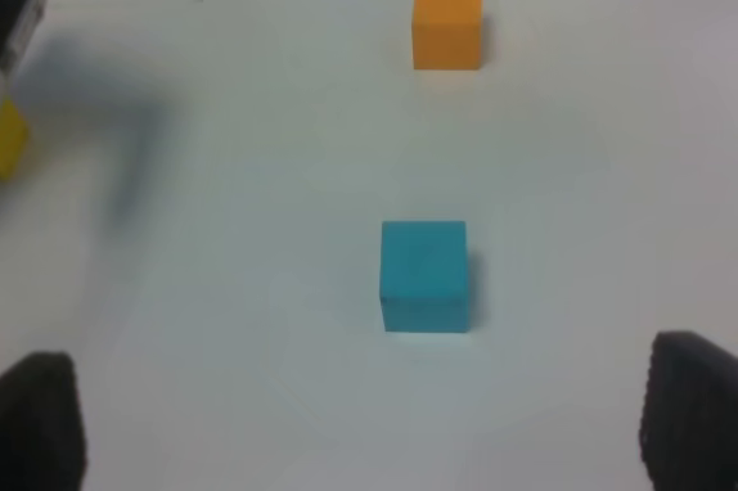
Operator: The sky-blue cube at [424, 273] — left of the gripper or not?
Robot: no
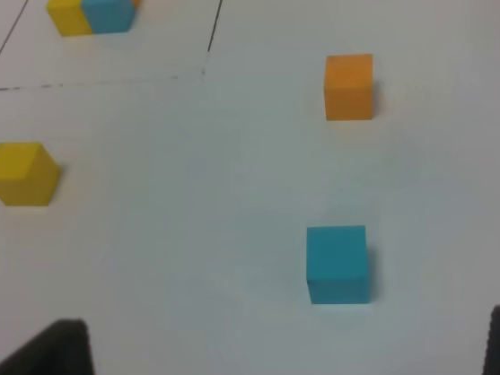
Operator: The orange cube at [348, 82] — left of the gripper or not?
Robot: no
